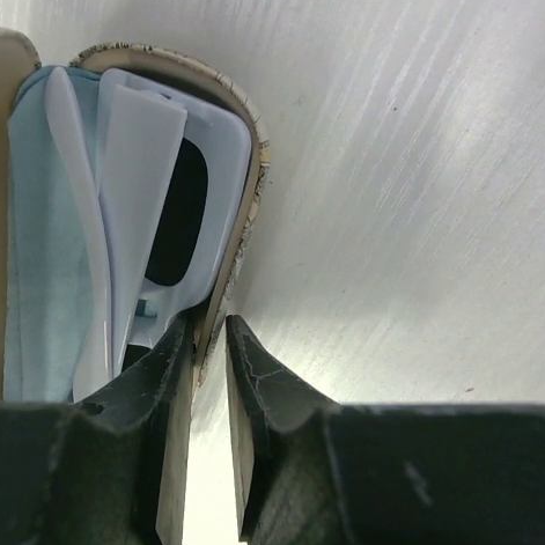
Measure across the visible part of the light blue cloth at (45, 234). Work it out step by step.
Physical size ≈ 1.8 cm
Endpoints: (8, 233), (82, 235)
Size in pixels = √((82 − 8)² + (235 − 233)²) = 74 px
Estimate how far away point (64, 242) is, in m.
0.119
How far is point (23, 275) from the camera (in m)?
0.119
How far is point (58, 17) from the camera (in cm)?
12.4
